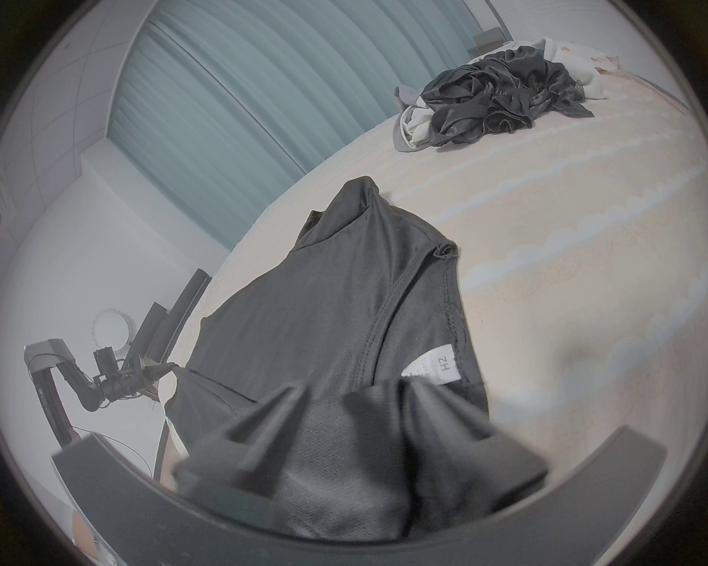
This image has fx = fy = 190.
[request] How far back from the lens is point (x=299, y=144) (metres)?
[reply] Somewhere near 1.298 metres.
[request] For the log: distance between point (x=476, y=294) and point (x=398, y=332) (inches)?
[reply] Approximately 2.1 inches.
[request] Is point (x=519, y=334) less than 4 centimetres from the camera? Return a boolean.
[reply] false
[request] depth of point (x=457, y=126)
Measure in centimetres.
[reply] About 19.3 centimetres.
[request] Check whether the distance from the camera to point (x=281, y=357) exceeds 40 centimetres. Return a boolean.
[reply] false
